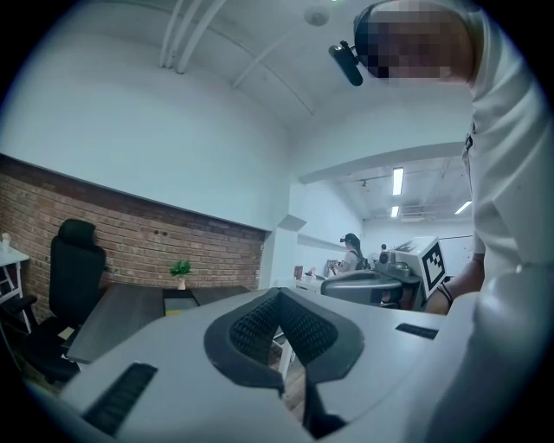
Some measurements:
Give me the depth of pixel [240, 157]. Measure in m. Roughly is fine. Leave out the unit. 1.29
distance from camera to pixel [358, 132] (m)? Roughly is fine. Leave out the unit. 1.12
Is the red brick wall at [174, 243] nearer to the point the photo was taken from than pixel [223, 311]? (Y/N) N.
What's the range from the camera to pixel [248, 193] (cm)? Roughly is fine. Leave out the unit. 135
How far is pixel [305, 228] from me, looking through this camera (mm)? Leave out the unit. 2126
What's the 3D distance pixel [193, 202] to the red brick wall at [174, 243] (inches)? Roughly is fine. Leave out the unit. 15
